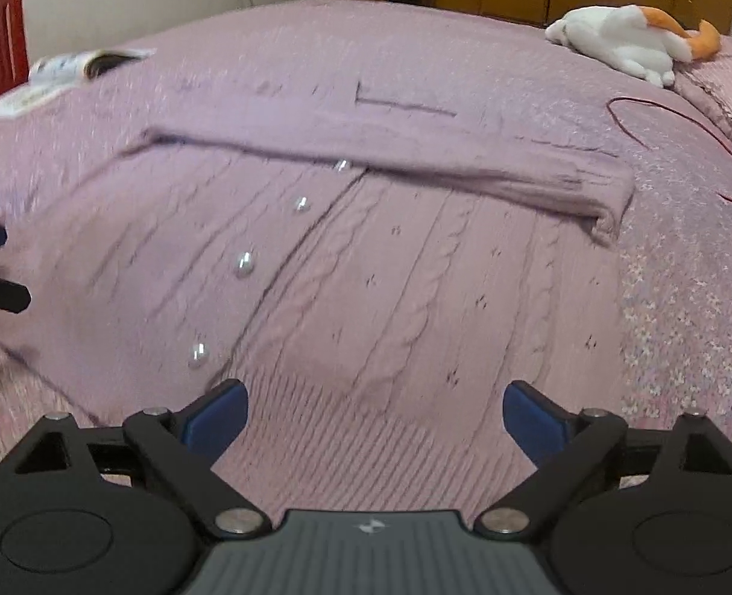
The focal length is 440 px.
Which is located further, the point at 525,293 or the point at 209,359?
the point at 525,293

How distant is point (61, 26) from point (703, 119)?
2.429m

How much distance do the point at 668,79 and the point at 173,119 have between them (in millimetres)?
1109

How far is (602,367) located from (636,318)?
0.192 feet

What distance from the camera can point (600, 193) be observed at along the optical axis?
1.188 feet

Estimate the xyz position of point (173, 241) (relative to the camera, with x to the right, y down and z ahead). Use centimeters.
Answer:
(-13.9, -4.0, 30.4)

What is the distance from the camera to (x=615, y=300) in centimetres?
27.3

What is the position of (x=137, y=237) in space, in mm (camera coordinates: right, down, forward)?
(-172, -44, 308)

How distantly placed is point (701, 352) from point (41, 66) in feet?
3.968

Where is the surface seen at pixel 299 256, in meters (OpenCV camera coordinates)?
(-0.044, -0.027, 0.295)

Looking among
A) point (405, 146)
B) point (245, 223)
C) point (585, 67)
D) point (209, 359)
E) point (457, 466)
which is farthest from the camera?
point (585, 67)

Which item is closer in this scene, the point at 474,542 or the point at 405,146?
the point at 474,542

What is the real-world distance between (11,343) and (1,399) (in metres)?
0.045

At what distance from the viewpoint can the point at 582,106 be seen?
58.4 cm

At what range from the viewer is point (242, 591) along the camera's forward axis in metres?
0.044

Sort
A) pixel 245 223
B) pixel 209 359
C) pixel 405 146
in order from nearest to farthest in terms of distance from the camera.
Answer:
pixel 209 359 → pixel 245 223 → pixel 405 146

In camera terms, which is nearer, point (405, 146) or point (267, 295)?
point (267, 295)

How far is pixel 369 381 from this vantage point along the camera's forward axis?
0.228 metres

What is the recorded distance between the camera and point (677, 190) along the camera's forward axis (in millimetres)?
408

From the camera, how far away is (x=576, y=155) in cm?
41.7

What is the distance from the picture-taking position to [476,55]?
0.770m

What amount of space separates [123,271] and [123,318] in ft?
0.154

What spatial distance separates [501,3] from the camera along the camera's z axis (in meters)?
2.319
